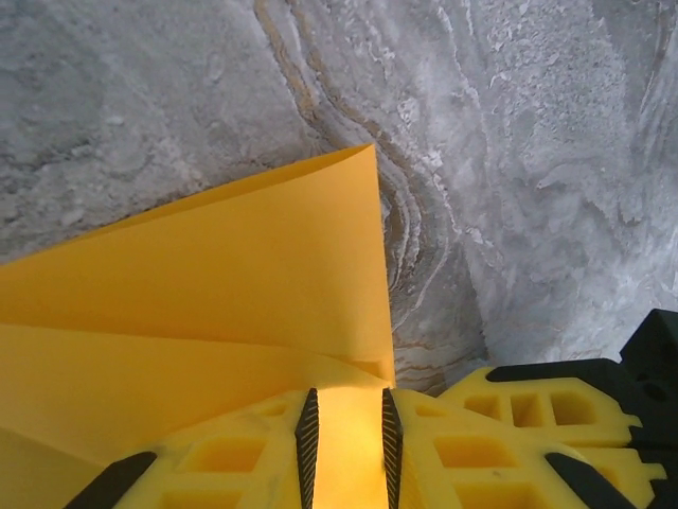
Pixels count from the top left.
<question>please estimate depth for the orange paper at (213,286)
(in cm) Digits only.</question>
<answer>7.4</answer>
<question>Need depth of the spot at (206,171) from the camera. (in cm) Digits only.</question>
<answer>7.0</answer>
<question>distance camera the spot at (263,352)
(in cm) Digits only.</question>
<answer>8.3</answer>
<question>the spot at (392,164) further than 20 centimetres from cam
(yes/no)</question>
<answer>No</answer>
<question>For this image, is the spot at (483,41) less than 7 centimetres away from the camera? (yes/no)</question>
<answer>No</answer>
